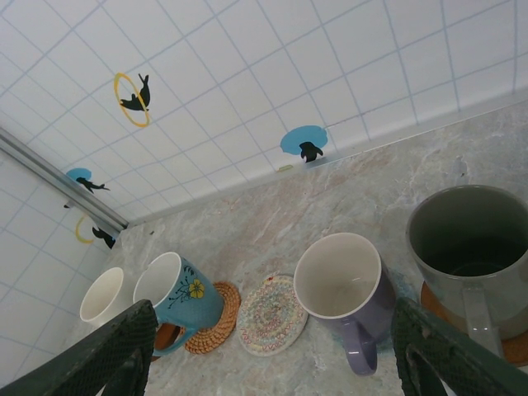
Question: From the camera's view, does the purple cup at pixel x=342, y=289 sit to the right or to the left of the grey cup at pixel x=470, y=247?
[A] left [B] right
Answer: A

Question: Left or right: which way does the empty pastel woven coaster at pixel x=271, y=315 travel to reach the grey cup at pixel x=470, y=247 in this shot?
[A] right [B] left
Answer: A

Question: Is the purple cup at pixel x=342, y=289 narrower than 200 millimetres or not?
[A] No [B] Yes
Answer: B

